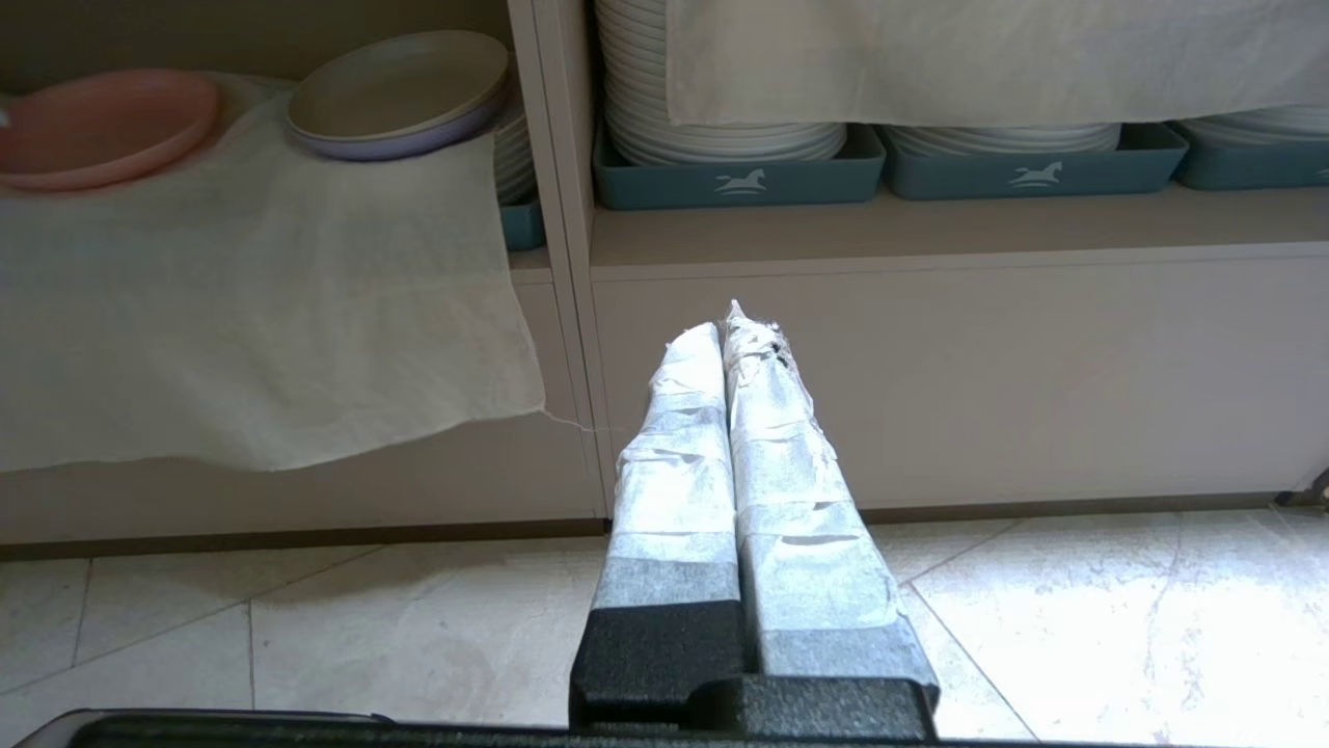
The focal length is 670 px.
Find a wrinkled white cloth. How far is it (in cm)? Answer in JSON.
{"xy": [265, 323], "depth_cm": 55.2}
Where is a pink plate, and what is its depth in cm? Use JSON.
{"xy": [104, 126], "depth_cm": 61.9}
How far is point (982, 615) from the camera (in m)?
0.732
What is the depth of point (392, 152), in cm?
52.2
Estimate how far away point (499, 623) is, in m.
0.748
